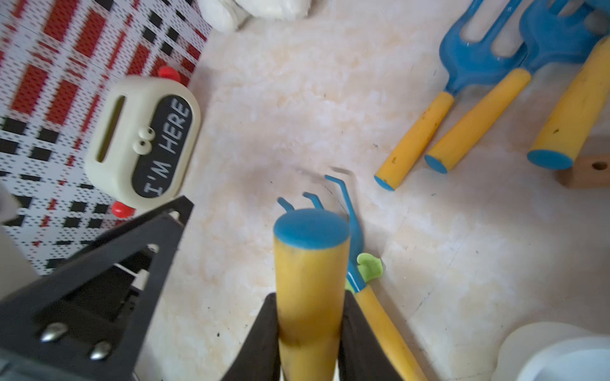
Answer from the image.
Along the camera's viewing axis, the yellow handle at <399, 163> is 21 cm out.
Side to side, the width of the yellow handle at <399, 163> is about 2 cm.
